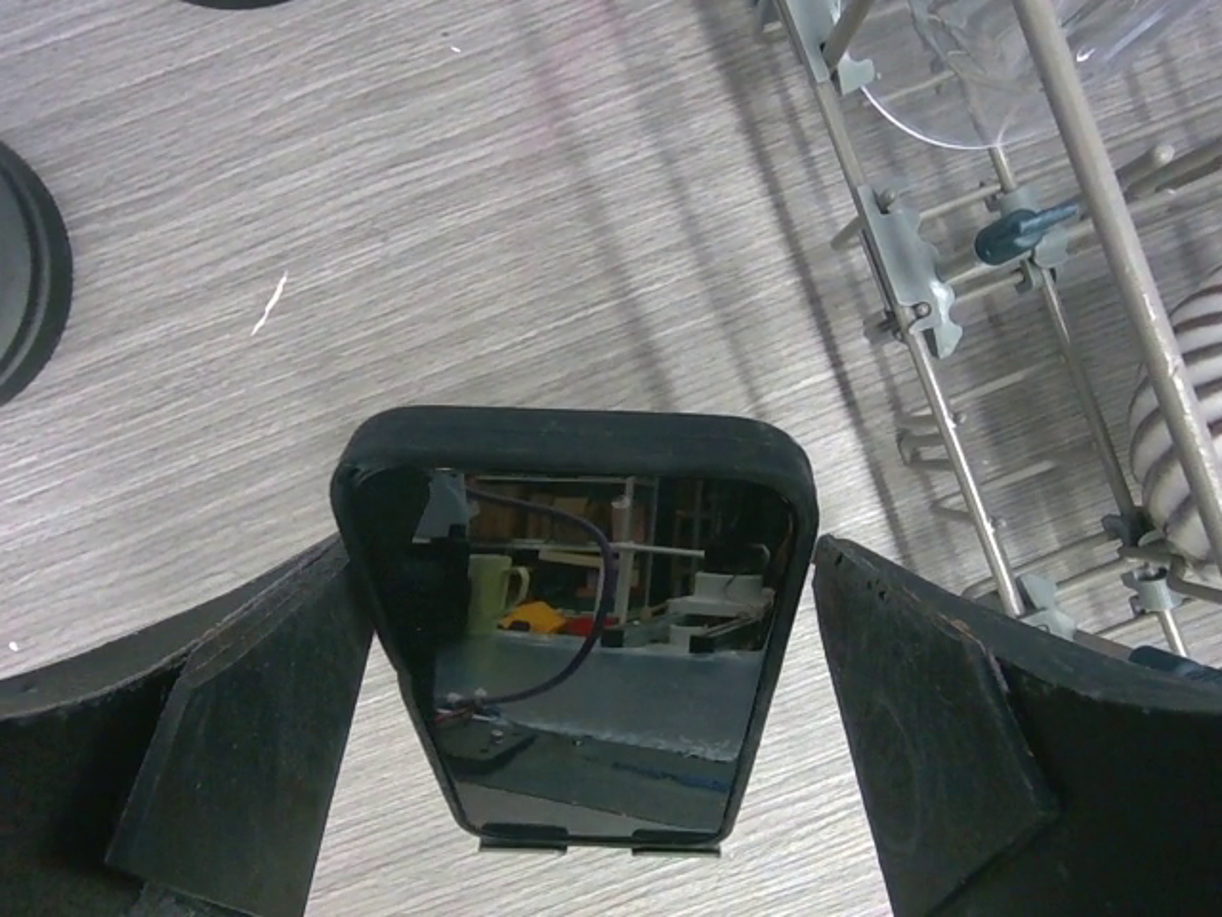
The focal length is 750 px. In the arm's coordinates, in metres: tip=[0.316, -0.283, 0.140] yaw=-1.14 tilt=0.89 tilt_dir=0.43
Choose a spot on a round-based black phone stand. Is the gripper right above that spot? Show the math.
Round-based black phone stand: pixel (35, 249)
Spot straight below the gripper: (596, 554)
Offset right in the picture ~ -0.195 m
Offset up in the picture ~ 0.094 m
Picture right, in the arm's axes = (cos(yaw), sin(yaw)) = (cos(-1.14), sin(-1.14)) = (0.418, -0.909)
Picture up, in the arm's axes = (-sin(yaw), cos(yaw)) = (0.909, 0.418)
Move = offset right * picture right + offset up * picture up = -0.195 * (0.418, -0.909) + 0.094 * (0.909, 0.418) = (0.004, 0.217) m
Target = tip + move = (0.316, -0.283) + (0.004, 0.217) = (0.320, -0.066) m
Length of the move = sqrt(0.004**2 + 0.217**2) = 0.217 m
Lined up (within 0.02 m)? 0.217 >= 0.02, so no
